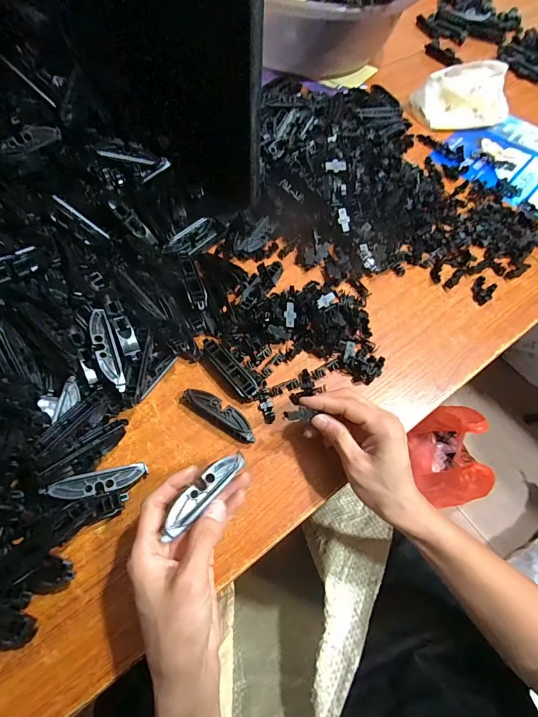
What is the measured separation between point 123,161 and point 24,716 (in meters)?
0.51

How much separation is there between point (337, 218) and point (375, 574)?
0.39 metres

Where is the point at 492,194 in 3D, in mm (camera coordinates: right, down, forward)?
(308, -225, 520)

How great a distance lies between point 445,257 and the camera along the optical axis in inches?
18.35

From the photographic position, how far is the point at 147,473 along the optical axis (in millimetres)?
337

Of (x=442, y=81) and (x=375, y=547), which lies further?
(x=442, y=81)

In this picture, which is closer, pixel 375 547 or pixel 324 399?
pixel 324 399

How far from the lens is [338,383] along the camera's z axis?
392 mm

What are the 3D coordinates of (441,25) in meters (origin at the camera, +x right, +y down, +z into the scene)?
(0.342, -0.661, 0.748)

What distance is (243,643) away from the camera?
0.42 meters

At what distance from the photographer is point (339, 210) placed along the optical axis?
445mm

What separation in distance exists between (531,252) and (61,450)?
565mm

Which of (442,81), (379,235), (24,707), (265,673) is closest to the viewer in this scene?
(24,707)

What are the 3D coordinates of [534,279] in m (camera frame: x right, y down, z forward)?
(0.324, -0.096, 0.460)

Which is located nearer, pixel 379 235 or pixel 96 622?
pixel 96 622

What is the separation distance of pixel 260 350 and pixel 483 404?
2.790 feet

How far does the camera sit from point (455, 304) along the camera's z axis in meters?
0.44

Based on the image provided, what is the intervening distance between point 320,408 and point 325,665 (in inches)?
8.69

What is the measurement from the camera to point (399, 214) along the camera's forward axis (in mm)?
464

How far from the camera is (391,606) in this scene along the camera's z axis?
37.2cm

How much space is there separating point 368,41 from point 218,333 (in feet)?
1.96

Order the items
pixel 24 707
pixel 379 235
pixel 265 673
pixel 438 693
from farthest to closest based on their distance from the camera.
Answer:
1. pixel 379 235
2. pixel 265 673
3. pixel 438 693
4. pixel 24 707

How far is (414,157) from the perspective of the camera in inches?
21.78
